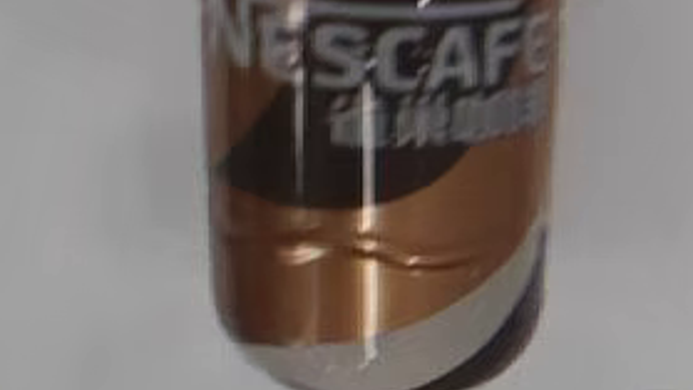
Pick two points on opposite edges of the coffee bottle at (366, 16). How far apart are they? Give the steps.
Physical size: about 5.3 cm
Edge pixels: (202, 16), (555, 16)
Size in the image = 555 - 202 = 353 px
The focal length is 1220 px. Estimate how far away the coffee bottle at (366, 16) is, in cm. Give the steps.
Depth = focal length * physical size / size in the image = 1220 * 5.3 / 353 = 18.3 cm
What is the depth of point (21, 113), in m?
0.235
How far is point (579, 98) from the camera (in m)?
0.233
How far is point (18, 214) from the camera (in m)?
0.243
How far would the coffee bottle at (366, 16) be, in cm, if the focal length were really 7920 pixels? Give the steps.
Depth = focal length * physical size / size in the image = 7920 * 5.3 / 353 = 118.9 cm
